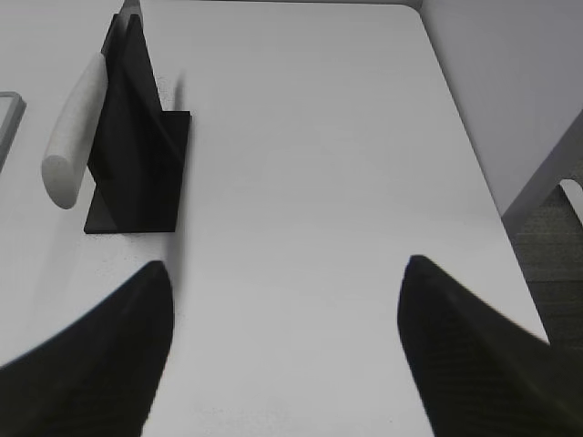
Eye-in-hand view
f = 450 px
Query: How far back from the surface at [449, 395] is the stand seen at [138, 164] along the optical axis? [millimetres] Format: JSON
Result: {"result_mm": 310}
Query: How far back from the surface at [461, 367] is the surface at [165, 345] along the optical axis? [millimetres] Format: JSON
Result: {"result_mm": 27}
Query: How far back from the surface at [508, 128] is the surface at [237, 65] along the optical axis? [millimetres] Format: JSON
Result: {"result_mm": 121}
Query: I want to know how far the surface at [508, 128] is from the surface at [449, 395]. [millimetres] Format: JSON
Result: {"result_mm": 410}
Query: How far away from the viewer does the surface at [359, 209] sit? [millimetres] Format: JSON
Result: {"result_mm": 444}
Query: The surface at [149, 185] is less than 700 millimetres from camera, true? Format: JSON
Result: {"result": true}
